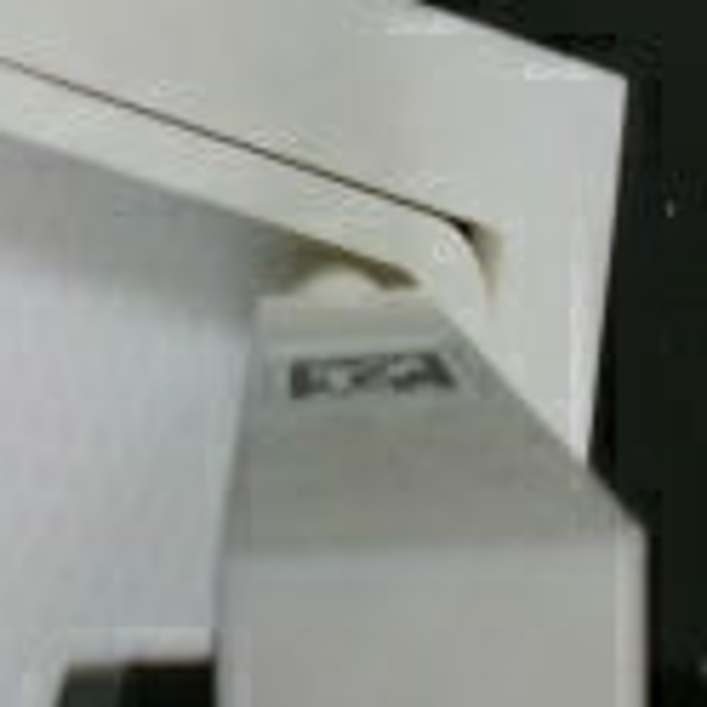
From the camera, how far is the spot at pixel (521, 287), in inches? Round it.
About 7 in
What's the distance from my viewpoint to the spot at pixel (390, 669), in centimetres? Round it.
About 7 cm
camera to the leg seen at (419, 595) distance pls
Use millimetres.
About 66 mm
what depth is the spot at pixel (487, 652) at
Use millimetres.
About 67 mm
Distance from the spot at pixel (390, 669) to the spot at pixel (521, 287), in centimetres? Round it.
About 11 cm
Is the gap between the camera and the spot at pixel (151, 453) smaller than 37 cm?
Yes
